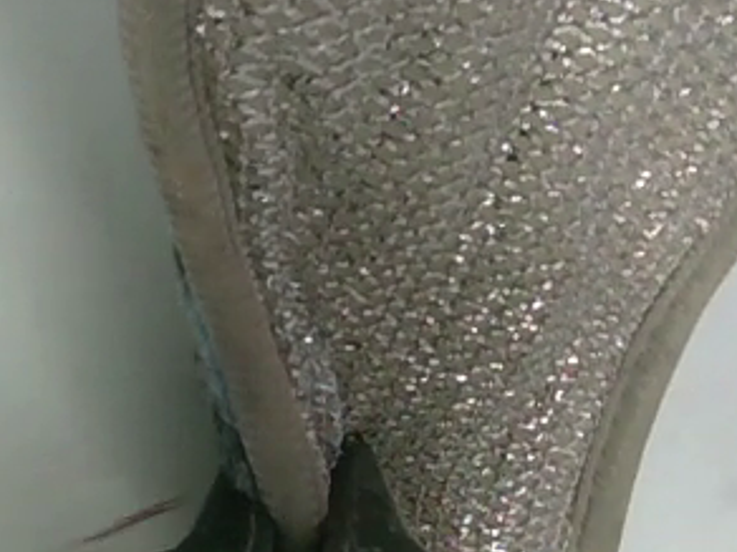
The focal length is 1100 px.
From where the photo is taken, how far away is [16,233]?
0.381 feet

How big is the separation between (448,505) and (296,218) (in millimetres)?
43

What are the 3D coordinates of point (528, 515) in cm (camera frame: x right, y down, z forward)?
(2.0, 3.1, 14.1)

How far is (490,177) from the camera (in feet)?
0.420

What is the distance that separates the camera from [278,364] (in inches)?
4.64

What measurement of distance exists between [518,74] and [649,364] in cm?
4.1

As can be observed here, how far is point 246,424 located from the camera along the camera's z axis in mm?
116

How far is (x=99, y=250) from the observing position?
0.121 metres

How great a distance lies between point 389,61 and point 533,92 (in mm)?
18

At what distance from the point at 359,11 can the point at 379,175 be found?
0.018 meters

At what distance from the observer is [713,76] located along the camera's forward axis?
13.0 centimetres

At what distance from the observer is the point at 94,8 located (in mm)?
109

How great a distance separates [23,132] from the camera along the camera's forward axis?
0.366 ft

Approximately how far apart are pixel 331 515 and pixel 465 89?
4.9 centimetres

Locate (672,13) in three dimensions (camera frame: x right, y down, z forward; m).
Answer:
(0.034, -0.029, 0.127)

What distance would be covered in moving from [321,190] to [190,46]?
22mm

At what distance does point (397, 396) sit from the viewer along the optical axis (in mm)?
132

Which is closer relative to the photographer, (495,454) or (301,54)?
(301,54)

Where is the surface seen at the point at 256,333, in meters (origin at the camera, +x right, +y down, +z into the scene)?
(-0.012, 0.006, 0.115)
